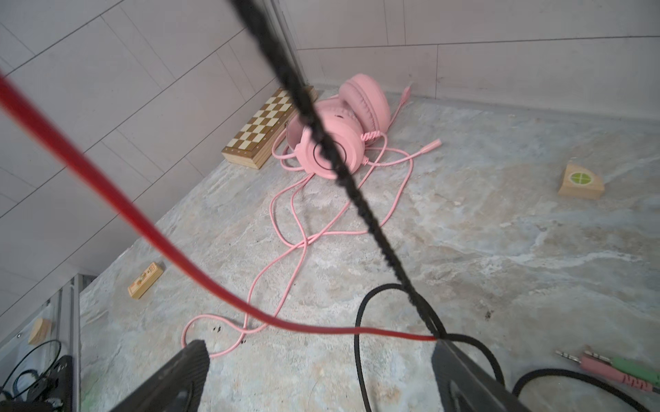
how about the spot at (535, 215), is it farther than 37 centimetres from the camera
No.
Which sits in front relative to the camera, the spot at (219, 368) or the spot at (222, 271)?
The spot at (219, 368).
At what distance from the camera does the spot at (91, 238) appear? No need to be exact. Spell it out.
Fifty-three centimetres.
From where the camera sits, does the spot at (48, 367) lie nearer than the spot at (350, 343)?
No.
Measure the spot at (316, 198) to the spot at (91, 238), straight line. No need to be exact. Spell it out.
Fifty-four centimetres.
